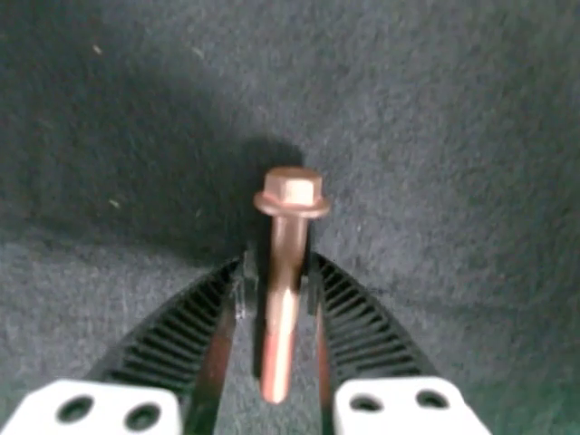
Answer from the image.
What's the as-the-crow-flies distance from point column 80, row 118 to the copper bolt at column 290, row 194 (centimetres)? Leave out the unit. 6.0
Is the copper bolt at column 290, row 194 less than 15 centimetres from the camera? Yes or no? yes
Estimate the depth separation of point column 445, row 343 relative to point column 381, row 363. (in centimetres) Leave out the unit. 4.8
i need the depth for point column 374, row 80
(in centimetres) Leave out the unit. 10.9
How far is point column 430, row 198 to point column 13, row 299 (centimetres)? Leave out the unit. 12.7
Work out how far point column 148, row 43 is from the camera's viewpoint. (in centimetres) Leave out the unit. 10.6
Need depth of point column 13, row 299 from the camera. (in centimetres) Leave out the unit. 12.4
